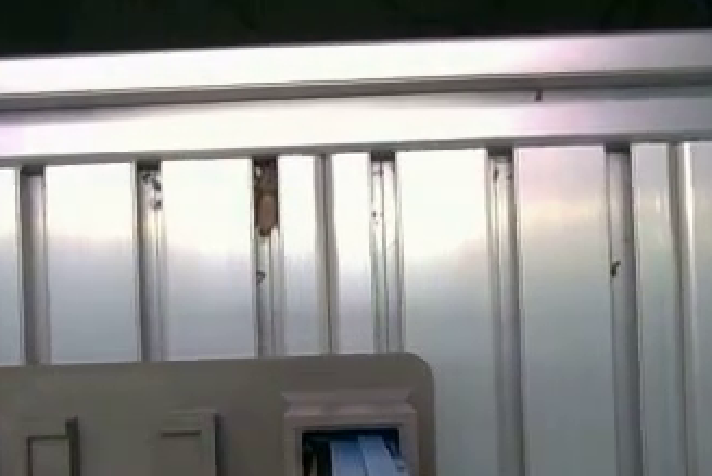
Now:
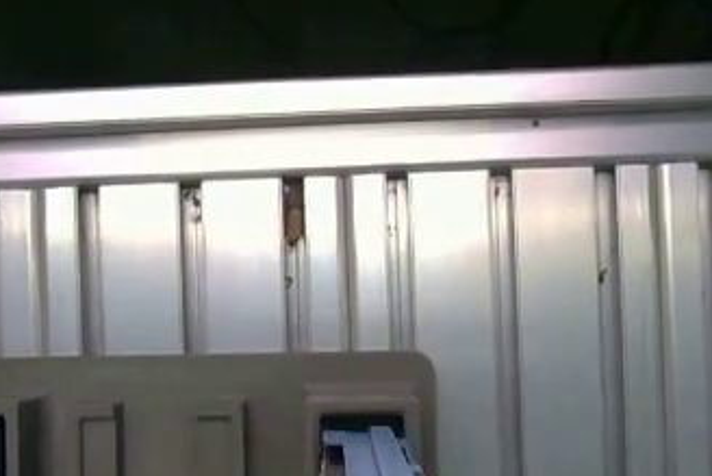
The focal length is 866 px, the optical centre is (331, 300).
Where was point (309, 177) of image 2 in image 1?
[283, 157]
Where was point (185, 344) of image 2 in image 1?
[143, 350]
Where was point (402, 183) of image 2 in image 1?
[389, 164]
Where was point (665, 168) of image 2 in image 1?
[686, 147]
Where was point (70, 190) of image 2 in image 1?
[12, 171]
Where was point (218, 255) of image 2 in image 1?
[180, 247]
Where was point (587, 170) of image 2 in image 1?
[597, 149]
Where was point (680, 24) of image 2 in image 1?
[677, 13]
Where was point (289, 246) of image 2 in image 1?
[261, 237]
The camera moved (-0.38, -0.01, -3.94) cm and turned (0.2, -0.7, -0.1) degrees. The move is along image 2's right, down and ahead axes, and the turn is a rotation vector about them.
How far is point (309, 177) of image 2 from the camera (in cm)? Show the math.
In image 1: (283, 157)
Lens distortion: small
With the camera's turn undone = (283, 157) rotated by (-0.2, 0.7, 0.1) degrees = (294, 160)
Parallax in y = 160 - 177 = -17 px
Pixels from centre = 160 - 300 = -140 px
Depth = (focal length * move down - pixels from centre * move ahead) / parallax = (866 * (-0.01) - (-140) * (-3.94)) / (-17) = (-8.66 - 551.6) / (-17) = -560.26 / (-17) = 33.0 cm
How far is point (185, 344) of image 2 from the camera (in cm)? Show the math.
In image 1: (143, 350)
Lens distortion: small
With the camera's turn undone = (143, 350) rotated by (-0.2, 0.7, 0.1) degrees = (154, 353)
Parallax in x = 154 - 185 = -31 px
Pixels from centre = 154 - 331 = -177 px
Depth = (focal length * move right - pixels from centre * move ahead) / parallax = (866 * (-0.38) - (-177) * (-3.94)) / (-31) = (-329.08 - 697.38) / (-31) = -1026.46 / (-31) = 33.1 cm
